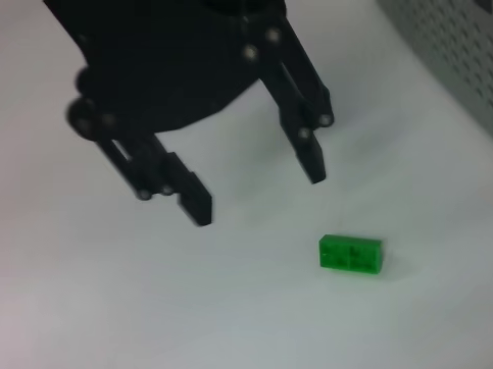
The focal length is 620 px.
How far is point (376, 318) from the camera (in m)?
0.31
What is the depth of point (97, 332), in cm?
35.8
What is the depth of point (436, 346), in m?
0.29
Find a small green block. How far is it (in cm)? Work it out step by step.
Position in the image: (341, 252)
Edges: (319, 251), (381, 257)
Span in the image = √((381 − 319)² + (257 − 251)²) = 62 px
True span ≈ 3.3 cm
Distance = focal length × true span / span in the image = 620 × 3.3 / 62 = 33.0 cm
